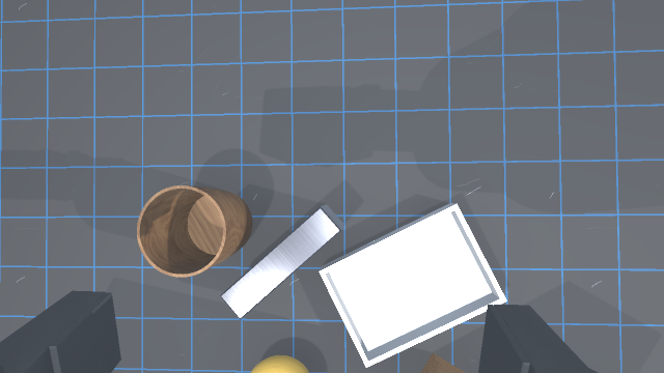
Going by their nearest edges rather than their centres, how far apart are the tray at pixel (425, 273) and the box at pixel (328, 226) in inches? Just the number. 0.4
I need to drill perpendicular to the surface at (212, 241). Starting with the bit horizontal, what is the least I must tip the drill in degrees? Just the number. 90
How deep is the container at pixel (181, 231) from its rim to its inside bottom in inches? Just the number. 2.1
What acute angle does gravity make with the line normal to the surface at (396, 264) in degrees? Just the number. 0
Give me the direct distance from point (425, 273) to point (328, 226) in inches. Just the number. 2.9
